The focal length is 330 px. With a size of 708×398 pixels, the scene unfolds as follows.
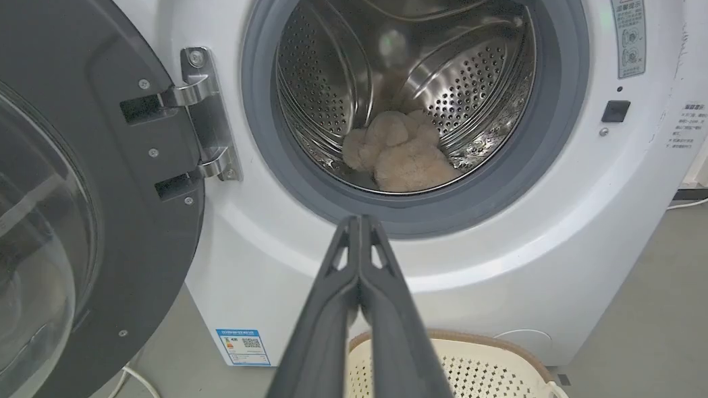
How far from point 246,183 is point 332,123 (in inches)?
15.01

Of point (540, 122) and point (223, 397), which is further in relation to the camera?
point (223, 397)

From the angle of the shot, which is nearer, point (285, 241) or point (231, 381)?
point (285, 241)

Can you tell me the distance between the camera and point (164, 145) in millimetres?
294

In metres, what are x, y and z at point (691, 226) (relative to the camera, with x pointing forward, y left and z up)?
(0.851, -0.950, -0.078)

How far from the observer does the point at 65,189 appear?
0.257m

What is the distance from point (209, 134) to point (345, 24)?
0.388 metres

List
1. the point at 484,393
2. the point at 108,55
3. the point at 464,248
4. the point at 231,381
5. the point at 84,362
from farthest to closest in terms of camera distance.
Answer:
the point at 231,381 > the point at 484,393 > the point at 464,248 > the point at 84,362 > the point at 108,55

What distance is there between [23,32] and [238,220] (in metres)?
0.251

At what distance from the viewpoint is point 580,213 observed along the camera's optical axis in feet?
1.226

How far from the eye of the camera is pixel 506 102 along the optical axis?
66.3 centimetres

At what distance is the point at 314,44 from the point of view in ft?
2.107

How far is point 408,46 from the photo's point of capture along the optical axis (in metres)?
0.636

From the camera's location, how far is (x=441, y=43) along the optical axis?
2.077 ft

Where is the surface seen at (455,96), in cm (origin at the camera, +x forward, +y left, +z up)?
(68.3, -20.9, 21.3)

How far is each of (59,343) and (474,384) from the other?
529 mm

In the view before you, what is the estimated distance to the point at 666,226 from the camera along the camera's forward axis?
2.796 feet

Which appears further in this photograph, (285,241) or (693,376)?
(693,376)

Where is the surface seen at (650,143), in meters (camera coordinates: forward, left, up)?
(0.311, -0.299, 0.057)

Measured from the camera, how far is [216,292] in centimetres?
47.4

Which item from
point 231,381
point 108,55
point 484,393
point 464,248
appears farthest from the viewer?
point 231,381

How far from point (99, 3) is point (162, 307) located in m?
0.283

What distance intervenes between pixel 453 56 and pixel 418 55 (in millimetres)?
70
